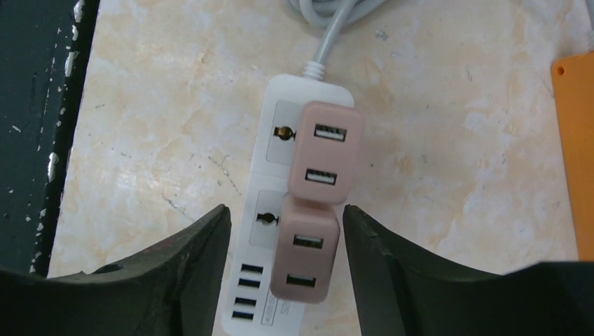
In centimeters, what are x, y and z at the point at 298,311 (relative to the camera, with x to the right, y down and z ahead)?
(0.0, 8.6, 18.4)

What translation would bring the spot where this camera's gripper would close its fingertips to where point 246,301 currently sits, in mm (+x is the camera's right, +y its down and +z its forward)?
(-26, 58, 31)

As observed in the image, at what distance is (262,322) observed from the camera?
0.18 m

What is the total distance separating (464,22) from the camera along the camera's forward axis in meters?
0.19

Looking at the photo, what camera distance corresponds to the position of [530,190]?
21.4cm

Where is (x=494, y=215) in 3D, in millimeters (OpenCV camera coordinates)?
(142, 33, 216)

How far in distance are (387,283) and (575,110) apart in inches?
7.90

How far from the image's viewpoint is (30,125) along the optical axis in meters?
0.18

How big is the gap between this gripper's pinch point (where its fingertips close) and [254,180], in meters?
0.03

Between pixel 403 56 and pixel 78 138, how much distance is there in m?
0.21

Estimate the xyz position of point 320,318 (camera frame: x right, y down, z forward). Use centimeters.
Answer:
(1.7, 10.8, 21.9)

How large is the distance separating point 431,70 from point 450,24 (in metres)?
0.03

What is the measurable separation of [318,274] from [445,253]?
13.3cm

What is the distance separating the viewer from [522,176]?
212 millimetres

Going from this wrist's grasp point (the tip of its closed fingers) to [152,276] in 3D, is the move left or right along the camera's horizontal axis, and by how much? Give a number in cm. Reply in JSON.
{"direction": "left", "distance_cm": 2.8}

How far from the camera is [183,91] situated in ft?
0.61

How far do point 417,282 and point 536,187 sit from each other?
8.23 inches

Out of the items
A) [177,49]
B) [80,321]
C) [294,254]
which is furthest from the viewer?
[177,49]

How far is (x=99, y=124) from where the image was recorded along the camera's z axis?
0.18 metres

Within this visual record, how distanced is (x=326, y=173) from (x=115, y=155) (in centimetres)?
14.2

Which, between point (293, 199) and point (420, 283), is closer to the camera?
point (420, 283)

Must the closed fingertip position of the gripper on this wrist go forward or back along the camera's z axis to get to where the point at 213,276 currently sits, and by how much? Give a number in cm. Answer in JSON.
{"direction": "back", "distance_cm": 3.4}

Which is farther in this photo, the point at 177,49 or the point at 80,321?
the point at 177,49

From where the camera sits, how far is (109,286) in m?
0.05

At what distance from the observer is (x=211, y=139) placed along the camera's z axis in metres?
0.19

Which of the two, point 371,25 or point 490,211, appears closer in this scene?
point 371,25

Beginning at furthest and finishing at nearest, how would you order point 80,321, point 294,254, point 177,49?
point 177,49
point 294,254
point 80,321
